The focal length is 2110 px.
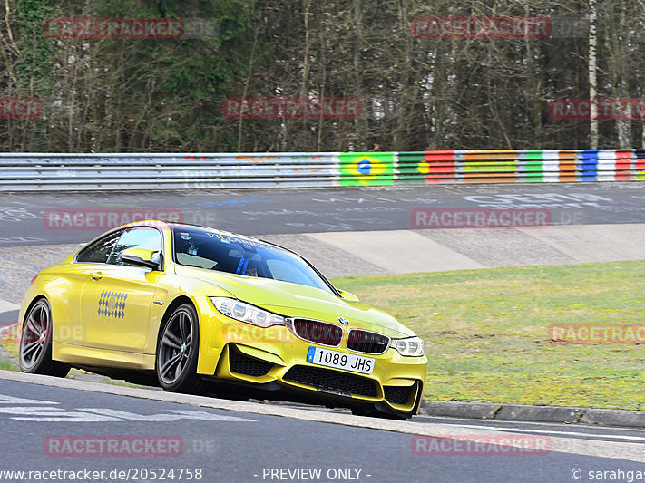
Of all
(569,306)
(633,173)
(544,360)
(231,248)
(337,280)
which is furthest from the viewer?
(633,173)

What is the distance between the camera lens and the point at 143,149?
238ft

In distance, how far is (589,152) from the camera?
236 ft

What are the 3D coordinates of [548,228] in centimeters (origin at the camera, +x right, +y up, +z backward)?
(555, 31, -5184)

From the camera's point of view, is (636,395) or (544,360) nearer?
(636,395)

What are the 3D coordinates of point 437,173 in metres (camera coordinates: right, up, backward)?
(3.68, 2.17, -67.33)

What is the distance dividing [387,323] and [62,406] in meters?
3.96

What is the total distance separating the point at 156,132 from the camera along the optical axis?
74284mm

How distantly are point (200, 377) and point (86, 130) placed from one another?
55.1 m

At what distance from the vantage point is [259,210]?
5284 centimetres

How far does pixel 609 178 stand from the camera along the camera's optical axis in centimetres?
7186

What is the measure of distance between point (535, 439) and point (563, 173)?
57683 mm

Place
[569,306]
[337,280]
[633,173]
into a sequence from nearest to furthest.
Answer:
[569,306], [337,280], [633,173]

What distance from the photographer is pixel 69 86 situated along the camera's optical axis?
2737 inches

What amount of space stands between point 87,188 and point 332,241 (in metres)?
13.2

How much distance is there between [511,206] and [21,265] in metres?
22.6

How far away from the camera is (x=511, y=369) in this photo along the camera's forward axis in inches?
868

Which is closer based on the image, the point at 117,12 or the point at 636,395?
the point at 636,395

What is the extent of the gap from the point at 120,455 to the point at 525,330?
17008 millimetres

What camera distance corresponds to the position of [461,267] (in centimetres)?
4398

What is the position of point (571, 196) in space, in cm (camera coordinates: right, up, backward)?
(740, 135, -6285)

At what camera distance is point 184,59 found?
262ft

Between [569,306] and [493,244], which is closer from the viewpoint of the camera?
[569,306]
